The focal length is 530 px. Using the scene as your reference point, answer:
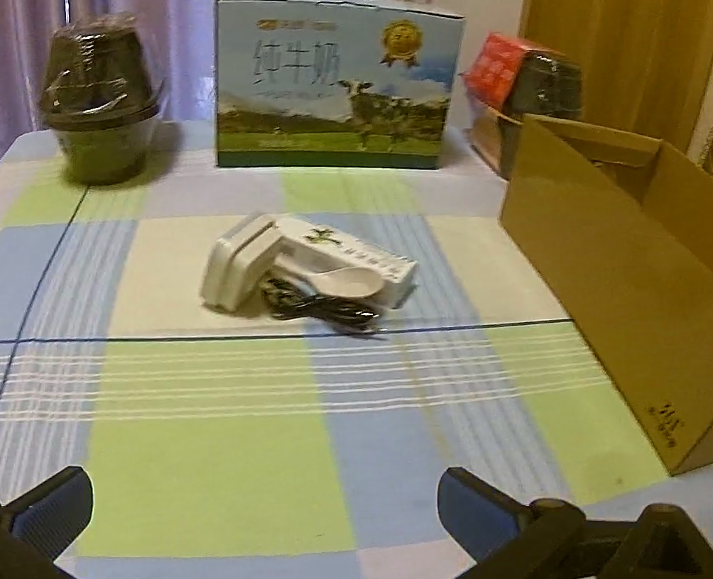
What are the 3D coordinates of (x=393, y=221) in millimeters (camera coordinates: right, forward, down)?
(39, 537, -70)

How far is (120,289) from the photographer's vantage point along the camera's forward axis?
39.2 cm

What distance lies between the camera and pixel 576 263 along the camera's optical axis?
436 millimetres

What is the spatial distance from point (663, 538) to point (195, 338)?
333 mm

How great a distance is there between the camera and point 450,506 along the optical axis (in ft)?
0.410

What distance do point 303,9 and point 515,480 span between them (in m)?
0.474

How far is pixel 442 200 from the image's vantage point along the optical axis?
591mm

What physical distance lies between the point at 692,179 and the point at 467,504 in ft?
1.834

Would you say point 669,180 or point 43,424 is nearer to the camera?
point 43,424

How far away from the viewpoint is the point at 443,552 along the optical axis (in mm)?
256

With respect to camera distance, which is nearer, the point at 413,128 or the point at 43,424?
the point at 43,424

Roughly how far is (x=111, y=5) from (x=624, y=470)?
148.8 cm

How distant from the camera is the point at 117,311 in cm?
37.2

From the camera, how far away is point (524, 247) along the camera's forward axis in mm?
521

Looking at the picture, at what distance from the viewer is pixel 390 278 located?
409mm

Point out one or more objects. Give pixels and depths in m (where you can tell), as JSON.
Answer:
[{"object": "black cord", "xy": [319, 311]}, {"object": "desk", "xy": [206, 475], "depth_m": 0.273}, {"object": "white charger", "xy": [238, 269], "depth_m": 0.356}, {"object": "small white box", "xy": [355, 255], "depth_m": 0.426}]

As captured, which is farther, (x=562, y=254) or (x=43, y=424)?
(x=562, y=254)

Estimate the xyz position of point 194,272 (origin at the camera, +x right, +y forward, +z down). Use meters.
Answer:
(-0.133, 0.423, -0.016)
